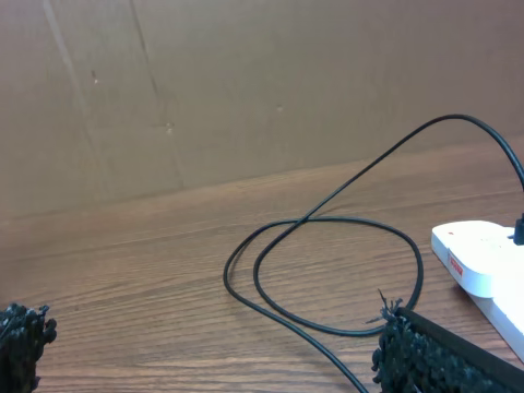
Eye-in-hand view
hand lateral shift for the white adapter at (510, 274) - Right: 21 cm
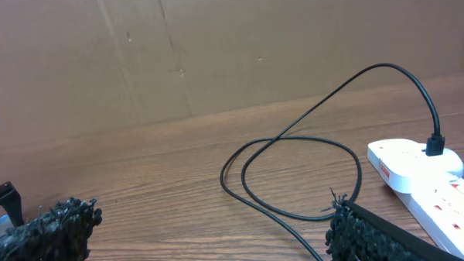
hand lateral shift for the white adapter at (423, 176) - Right: 21 cm
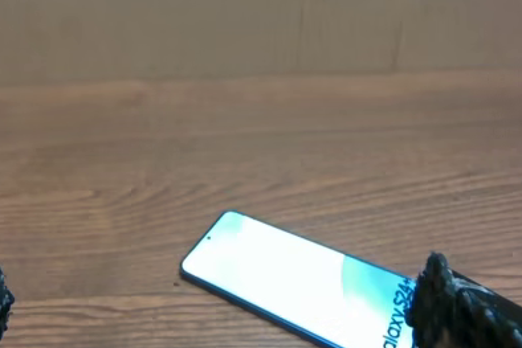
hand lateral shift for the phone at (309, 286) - Right: 6 cm
